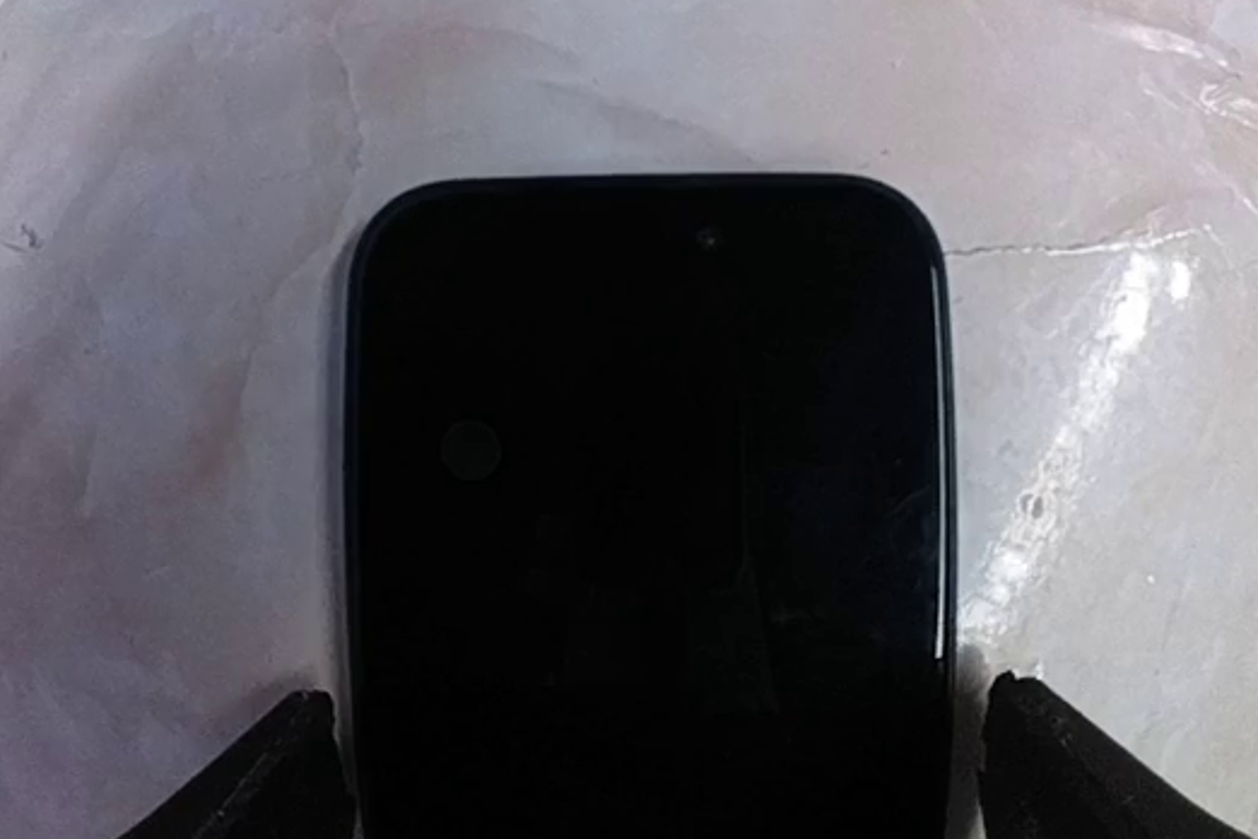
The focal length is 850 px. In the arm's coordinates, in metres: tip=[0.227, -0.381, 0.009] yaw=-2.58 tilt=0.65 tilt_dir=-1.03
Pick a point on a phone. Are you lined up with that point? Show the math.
Phone: at (654, 490)
Spot straight below the gripper: (663, 738)
Gap right in the picture ≈ -0.001 m
Gap up in the picture ≈ 0.031 m
Picture right, in the arm's axes = (cos(yaw), sin(yaw)) = (cos(-2.58), sin(-2.58)) = (-0.846, -0.533)
Picture up, in the arm's axes = (-sin(yaw), cos(yaw)) = (0.533, -0.846)
Move = gap right × picture right + gap up × picture up = -0.001 × (-0.846, -0.533) + 0.031 × (0.533, -0.846) = (0.017, -0.026) m
New position = tip + move = (0.227, -0.381) + (0.017, -0.026) = (0.244, -0.407) m
Distance to move = √(0.017² + (-0.026)²) = 0.031 m
Lined up (within 0.02 m)? 0.031 ≥ 0.02, so no
